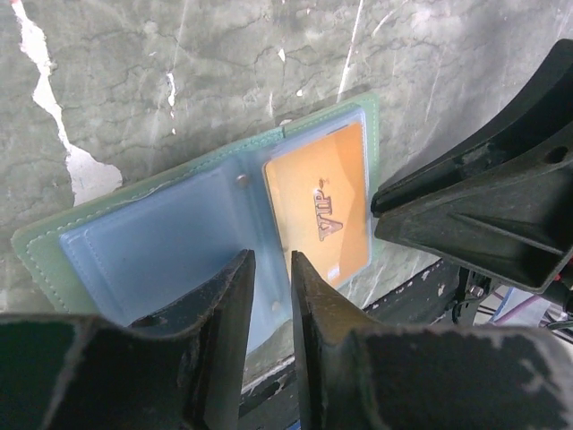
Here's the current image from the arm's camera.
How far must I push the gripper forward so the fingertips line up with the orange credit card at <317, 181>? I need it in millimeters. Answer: 35 millimeters
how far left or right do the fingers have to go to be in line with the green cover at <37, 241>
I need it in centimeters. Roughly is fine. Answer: Left 8 centimeters
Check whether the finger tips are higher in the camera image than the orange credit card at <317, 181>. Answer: No
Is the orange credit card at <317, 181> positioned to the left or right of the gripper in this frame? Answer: Right
